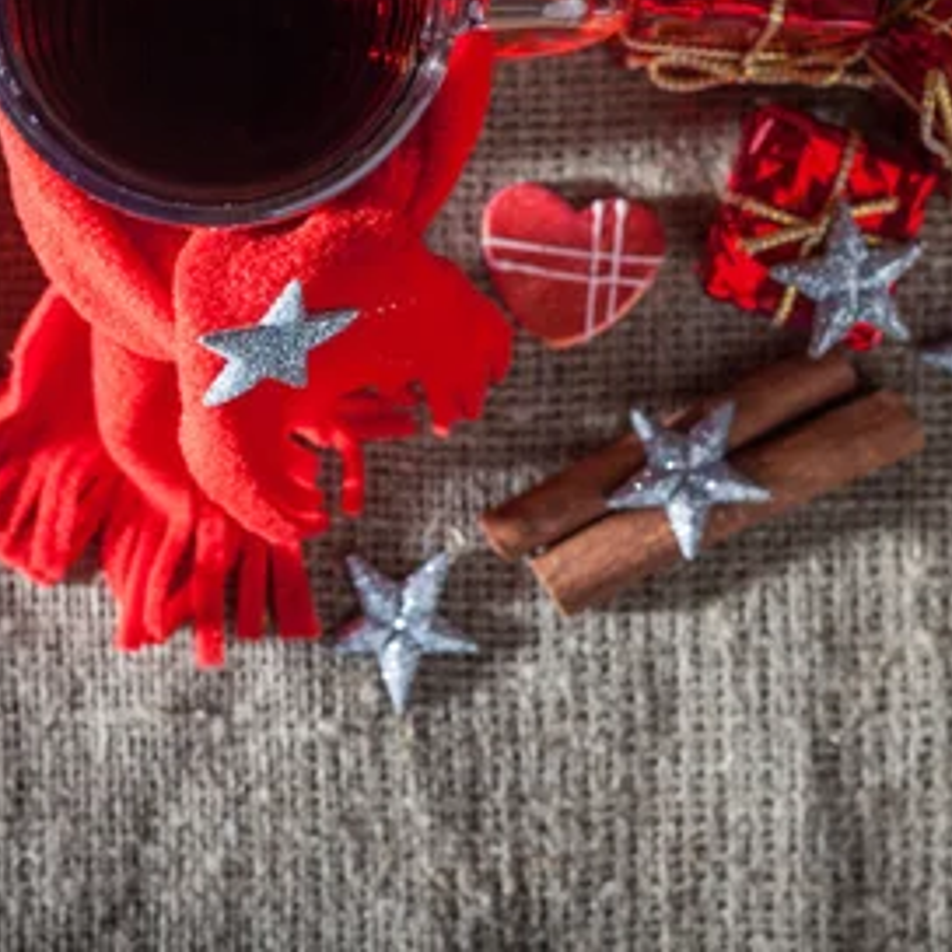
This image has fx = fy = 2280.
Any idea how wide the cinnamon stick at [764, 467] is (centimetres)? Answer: 1.4 cm
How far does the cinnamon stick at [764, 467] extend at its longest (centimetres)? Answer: 7.8 cm
